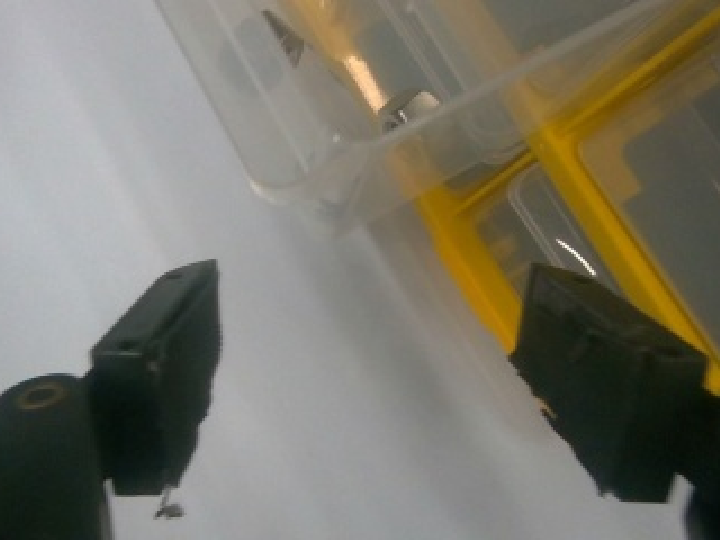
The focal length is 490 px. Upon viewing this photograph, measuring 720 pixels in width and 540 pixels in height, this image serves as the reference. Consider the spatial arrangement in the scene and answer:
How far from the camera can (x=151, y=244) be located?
254mm

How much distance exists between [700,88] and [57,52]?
0.298m

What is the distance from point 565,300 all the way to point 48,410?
8.1 cm

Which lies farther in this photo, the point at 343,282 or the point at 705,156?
the point at 343,282

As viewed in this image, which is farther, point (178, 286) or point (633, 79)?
point (633, 79)

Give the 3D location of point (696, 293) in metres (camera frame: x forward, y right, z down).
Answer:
(0.155, 0.101, 0.007)

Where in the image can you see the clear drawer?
(385, 124)

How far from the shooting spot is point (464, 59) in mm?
177

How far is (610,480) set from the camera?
75 millimetres

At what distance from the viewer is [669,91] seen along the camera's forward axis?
0.130m

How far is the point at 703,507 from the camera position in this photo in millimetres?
67

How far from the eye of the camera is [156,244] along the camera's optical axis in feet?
0.835

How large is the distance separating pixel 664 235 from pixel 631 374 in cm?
10.3

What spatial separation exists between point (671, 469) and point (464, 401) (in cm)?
20.0

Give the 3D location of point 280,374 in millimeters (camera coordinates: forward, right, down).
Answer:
(255, -42, 55)

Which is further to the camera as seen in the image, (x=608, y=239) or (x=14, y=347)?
(x=14, y=347)

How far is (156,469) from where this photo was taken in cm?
7.0

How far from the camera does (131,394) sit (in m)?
0.067
